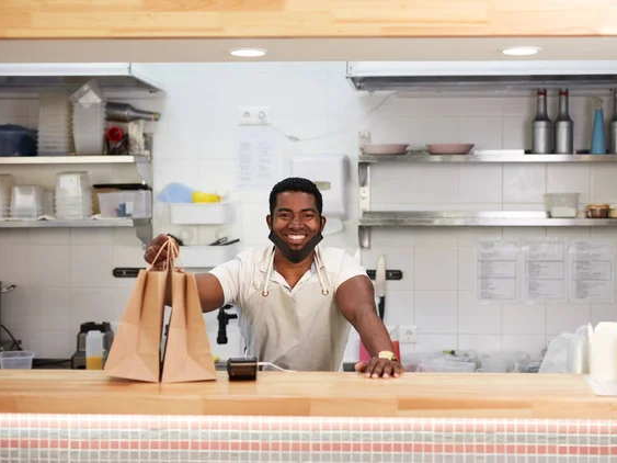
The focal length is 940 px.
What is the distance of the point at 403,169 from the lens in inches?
200

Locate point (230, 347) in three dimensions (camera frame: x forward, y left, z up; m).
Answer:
(5.16, 0.43, -0.63)

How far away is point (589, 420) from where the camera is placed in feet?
7.48

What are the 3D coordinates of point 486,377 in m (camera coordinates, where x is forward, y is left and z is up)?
(2.51, -0.47, -0.39)

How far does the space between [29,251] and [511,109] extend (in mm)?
2767

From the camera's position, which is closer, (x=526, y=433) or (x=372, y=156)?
(x=526, y=433)

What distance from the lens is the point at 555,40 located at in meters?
2.85

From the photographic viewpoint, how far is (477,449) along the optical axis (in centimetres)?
229

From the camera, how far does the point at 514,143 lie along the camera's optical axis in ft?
16.5

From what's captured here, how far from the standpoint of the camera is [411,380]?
2465mm

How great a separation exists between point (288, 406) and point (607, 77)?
3046mm

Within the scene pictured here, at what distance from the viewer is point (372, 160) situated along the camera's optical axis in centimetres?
487

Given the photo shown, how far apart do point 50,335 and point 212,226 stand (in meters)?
1.10

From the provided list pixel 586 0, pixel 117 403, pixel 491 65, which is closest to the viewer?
pixel 117 403

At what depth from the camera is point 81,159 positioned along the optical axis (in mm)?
4916

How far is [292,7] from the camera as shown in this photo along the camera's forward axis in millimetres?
2842

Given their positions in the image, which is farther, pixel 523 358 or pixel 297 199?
pixel 523 358

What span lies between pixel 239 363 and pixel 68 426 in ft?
1.50

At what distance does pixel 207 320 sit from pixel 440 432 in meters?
2.96

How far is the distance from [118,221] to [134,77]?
780 mm

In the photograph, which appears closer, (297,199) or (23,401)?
(23,401)

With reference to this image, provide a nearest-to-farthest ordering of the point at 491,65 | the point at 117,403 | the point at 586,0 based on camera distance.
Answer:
the point at 117,403
the point at 586,0
the point at 491,65

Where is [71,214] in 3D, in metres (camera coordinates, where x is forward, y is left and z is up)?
(4.99, 1.26, 0.09)
